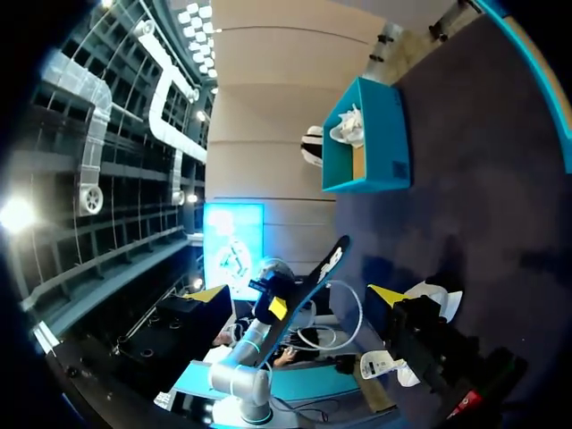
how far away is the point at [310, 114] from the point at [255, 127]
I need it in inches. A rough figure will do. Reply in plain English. The point at [255, 127] and the point at [310, 114] sit about 26 inches from each other.
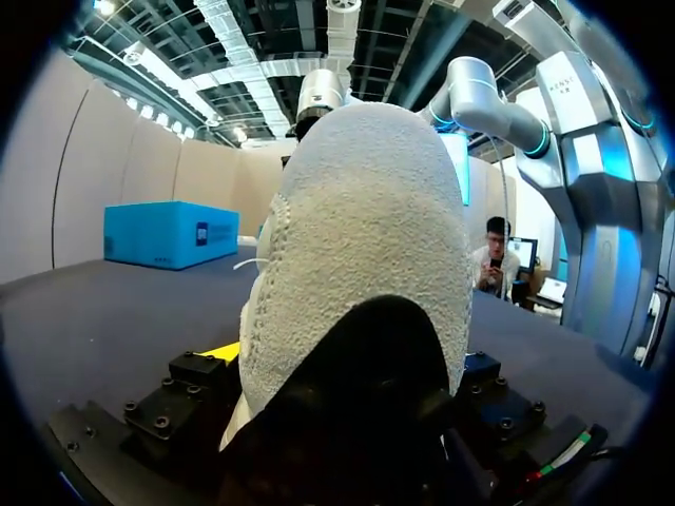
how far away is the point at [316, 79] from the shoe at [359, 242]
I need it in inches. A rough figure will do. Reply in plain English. The shoe at [359, 242] and the point at [316, 79] sit about 21 inches from each other.
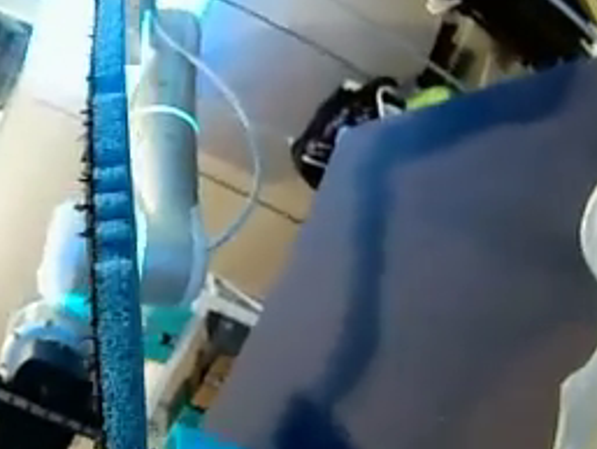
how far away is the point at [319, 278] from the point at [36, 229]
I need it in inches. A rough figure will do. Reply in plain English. The point at [36, 229] and the point at [319, 278] sit about 76 inches from each other.
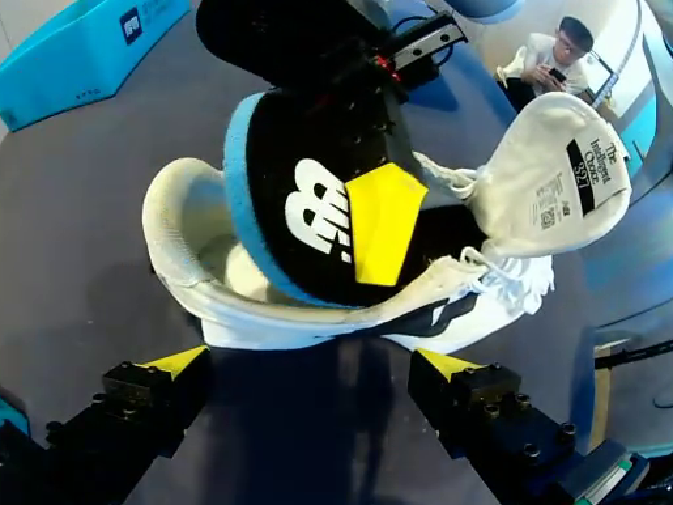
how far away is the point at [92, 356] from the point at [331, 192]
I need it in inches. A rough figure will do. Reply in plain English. The point at [331, 192] and the point at [92, 356] sit about 9 inches from each other.
